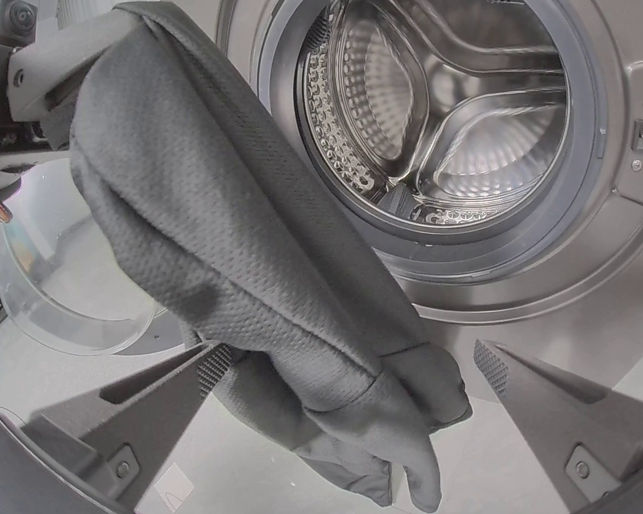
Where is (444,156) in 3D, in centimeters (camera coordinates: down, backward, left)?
(-19.3, -45.2, -24.3)

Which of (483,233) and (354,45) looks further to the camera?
(354,45)

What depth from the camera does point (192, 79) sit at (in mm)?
62

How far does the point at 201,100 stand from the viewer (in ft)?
0.21

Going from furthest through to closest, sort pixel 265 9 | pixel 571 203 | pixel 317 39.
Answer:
pixel 317 39
pixel 265 9
pixel 571 203

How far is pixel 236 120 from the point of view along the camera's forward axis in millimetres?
71

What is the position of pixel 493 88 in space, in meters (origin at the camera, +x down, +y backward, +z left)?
(-0.268, -0.312, -0.281)

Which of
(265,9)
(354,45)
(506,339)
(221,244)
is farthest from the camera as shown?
(354,45)

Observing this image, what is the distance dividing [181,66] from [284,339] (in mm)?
87

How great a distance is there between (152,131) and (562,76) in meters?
0.52

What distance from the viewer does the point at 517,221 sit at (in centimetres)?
22.6

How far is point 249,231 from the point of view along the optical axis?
66 millimetres

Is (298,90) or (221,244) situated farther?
(298,90)

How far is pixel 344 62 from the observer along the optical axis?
43.5cm

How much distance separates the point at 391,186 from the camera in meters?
0.57

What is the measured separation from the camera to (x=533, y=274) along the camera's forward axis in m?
0.20

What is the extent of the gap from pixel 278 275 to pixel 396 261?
0.25 m

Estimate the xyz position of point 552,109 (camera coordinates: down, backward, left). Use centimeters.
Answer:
(-23.0, -28.7, -38.2)

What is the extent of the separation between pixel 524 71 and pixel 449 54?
0.419 feet

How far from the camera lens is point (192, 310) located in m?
0.07

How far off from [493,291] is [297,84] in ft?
1.08

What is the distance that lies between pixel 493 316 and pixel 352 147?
440mm
